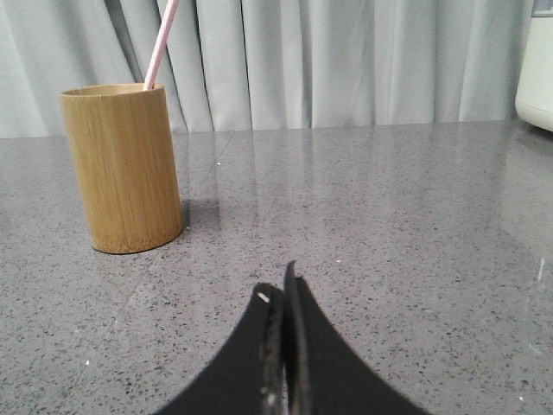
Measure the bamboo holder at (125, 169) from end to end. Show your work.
Actual size ≈ 15.0 cm
Edges: (110, 85), (134, 252)
Apparent size = √((134 - 110)² + (252 - 85)²) = 169 px
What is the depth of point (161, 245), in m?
0.368
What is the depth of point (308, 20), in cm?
70.6
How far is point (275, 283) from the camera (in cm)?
30.6
